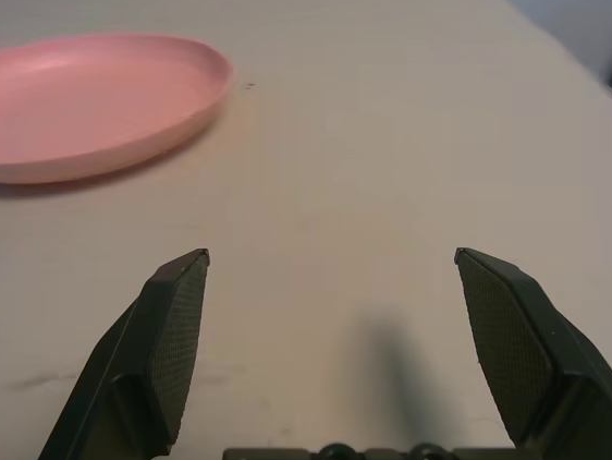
What is the direct line distance between the point at column 502, row 382 and the pink plate at column 75, row 105? Tell me briefly. 11.3 inches or so.
I need to know which is nearer the camera, the point at column 242, row 438 or the pink plate at column 75, row 105. Tell me briefly. the point at column 242, row 438
Taking 3.1 inches as the threshold, is the point at column 252, row 249 beyond it from the camera? Yes or no? yes
distance the point at column 245, row 288 and the point at column 242, row 438
Tell me briefly. 2.4 inches
How far is the point at column 321, row 266 to the point at column 542, row 112? Tell me briefly. Roughly 8.0 inches.
